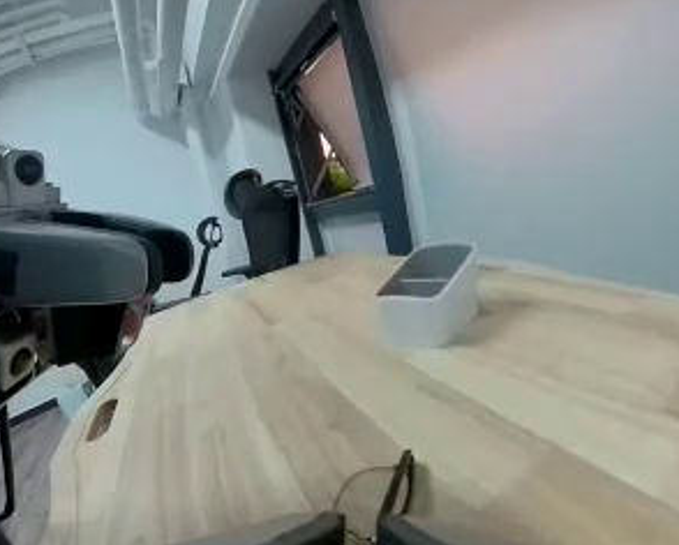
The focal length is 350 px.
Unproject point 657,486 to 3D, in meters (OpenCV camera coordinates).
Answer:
(0.183, 0.114, 0.129)

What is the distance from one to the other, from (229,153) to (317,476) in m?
2.602

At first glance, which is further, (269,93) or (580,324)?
(269,93)

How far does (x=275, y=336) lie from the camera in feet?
1.781

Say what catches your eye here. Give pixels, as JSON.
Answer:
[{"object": "glasses", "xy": [370, 497]}]

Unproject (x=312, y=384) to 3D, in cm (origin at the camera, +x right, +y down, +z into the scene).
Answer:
(-2.9, 11.9, 35.9)

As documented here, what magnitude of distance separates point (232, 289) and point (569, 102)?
1.076 meters

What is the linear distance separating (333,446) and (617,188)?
2.891ft

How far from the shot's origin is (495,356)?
12.60 inches

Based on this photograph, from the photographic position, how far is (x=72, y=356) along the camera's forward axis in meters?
0.182

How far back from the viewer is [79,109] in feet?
8.025

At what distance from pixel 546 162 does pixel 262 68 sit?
183.0 cm

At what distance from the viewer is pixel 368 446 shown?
0.787 feet

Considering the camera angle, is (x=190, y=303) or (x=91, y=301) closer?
(x=91, y=301)

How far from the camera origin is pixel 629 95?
2.017 feet

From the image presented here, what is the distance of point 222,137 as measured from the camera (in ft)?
8.289

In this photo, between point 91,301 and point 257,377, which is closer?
point 91,301

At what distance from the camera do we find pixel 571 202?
0.824 metres
